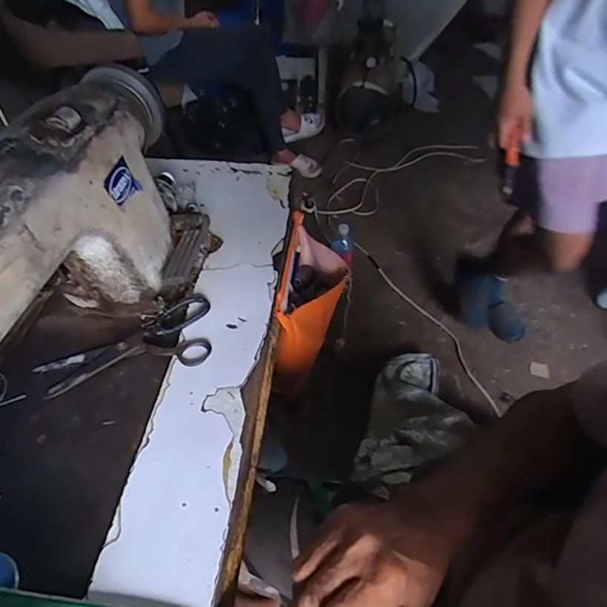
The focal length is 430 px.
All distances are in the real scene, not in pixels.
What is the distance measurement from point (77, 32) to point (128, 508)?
1673 millimetres

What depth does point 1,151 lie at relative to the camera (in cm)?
31.7

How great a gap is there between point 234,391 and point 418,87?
7.654 feet

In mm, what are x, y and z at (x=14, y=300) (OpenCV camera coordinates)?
(-200, -2, 296)

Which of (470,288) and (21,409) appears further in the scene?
(470,288)

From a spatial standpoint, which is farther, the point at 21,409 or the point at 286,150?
the point at 286,150

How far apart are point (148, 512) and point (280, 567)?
8.91 inches

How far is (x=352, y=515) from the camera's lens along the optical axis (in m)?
0.325

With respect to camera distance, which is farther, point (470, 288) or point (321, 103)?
point (321, 103)

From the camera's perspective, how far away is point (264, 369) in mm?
468

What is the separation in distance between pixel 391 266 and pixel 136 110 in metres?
1.249

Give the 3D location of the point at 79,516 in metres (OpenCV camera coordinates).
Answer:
(-0.189, 0.180, 0.362)

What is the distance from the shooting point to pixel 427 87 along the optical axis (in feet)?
7.567

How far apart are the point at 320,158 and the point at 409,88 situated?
0.696m

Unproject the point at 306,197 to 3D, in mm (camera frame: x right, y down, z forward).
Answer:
(14, -453, 1823)

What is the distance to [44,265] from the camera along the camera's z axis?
322 mm

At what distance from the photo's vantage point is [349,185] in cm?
194.6

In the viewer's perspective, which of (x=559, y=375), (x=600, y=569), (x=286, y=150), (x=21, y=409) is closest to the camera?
(x=600, y=569)

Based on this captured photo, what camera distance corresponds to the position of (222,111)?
208.3 cm

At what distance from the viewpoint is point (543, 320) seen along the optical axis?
57.24 inches

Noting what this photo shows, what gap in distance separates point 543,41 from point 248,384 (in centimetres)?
83.7

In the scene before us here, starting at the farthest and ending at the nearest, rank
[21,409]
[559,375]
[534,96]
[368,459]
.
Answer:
[559,375], [368,459], [534,96], [21,409]

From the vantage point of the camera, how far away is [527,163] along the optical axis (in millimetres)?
850
